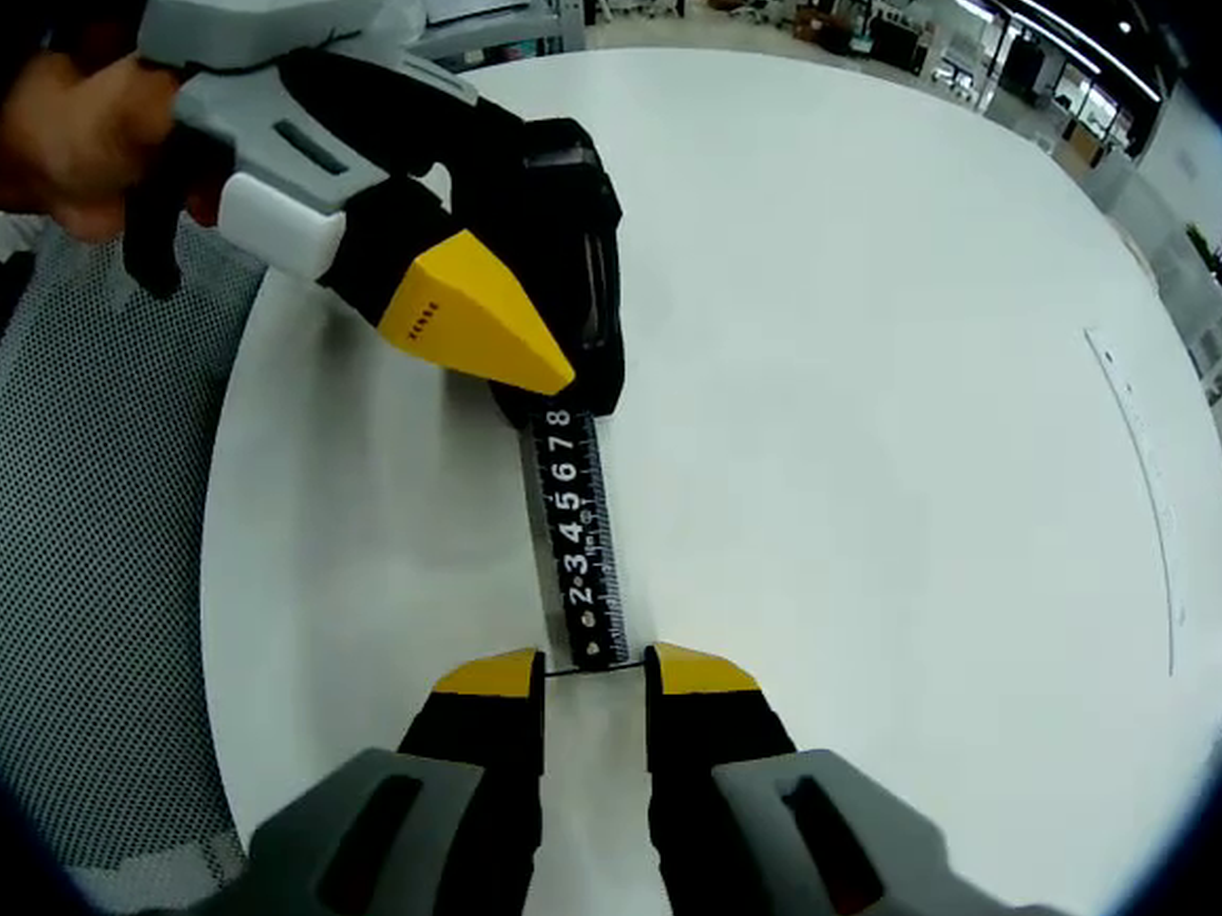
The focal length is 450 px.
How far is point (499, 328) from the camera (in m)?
0.098
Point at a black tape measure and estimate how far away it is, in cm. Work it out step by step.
Position in the image: (562, 433)
Endpoints: (546, 539), (611, 529)
Size in pixels = √((611 − 546)² + (539 − 529)²) = 66 px
True size ≈ 2.0 cm
Depth = focal length × true size ÷ size in pixels = 450 × 2.0 ÷ 66 = 13.6 cm
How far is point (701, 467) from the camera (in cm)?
15.0
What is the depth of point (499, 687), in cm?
8.4
